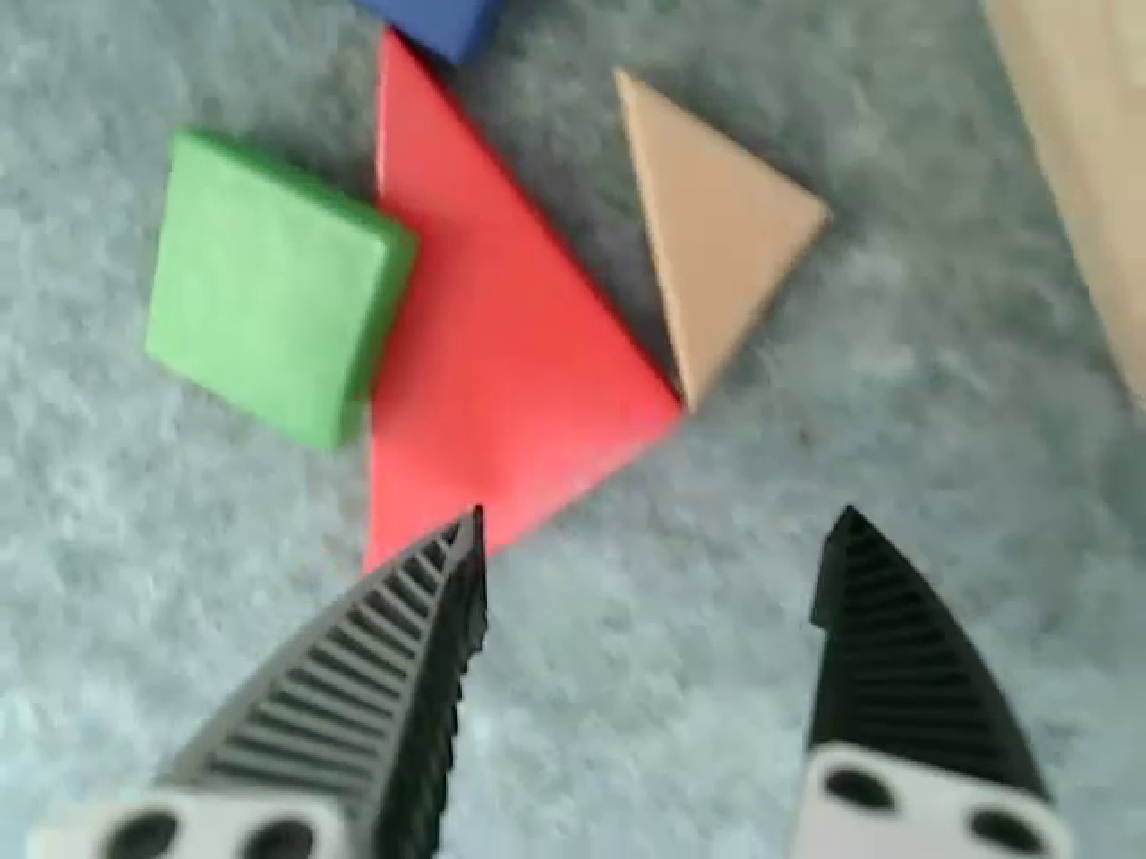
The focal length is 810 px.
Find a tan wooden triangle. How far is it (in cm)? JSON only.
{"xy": [717, 215], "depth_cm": 12.7}
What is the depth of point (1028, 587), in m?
0.151
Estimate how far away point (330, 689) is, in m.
0.089
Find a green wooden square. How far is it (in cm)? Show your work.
Pixel: (271, 289)
Opposite edges: (155, 253), (387, 332)
Span in pixels = sqrt((387 - 155)^2 + (332 - 253)^2) = 245 px
True span ≈ 4.0 cm
Distance = focal length * true span / span in pixels = 810 * 4.0 / 245 = 13.2 cm
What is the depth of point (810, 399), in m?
0.137
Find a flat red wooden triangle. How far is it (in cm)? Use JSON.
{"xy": [486, 396], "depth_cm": 14.9}
